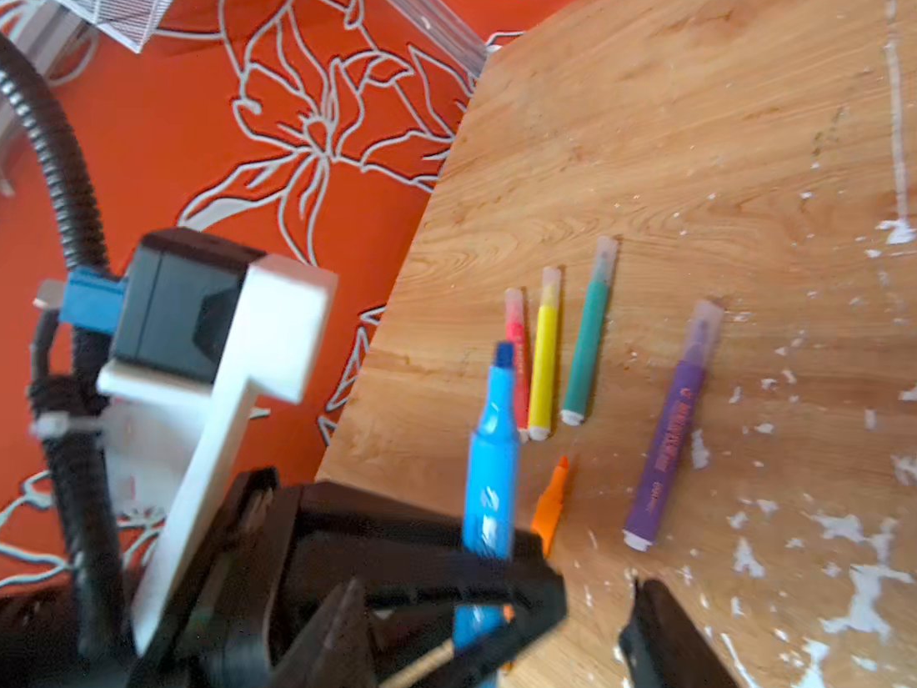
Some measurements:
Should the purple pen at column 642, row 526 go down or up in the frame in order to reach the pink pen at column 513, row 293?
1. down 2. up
2
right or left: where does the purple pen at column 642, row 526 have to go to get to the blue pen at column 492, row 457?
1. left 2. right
1
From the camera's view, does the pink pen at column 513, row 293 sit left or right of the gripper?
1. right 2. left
1
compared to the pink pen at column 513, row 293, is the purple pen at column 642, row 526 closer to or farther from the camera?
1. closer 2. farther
1
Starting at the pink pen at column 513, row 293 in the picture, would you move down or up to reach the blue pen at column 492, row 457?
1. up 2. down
2
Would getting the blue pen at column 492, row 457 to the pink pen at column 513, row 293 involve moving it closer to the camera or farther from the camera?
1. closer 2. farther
2
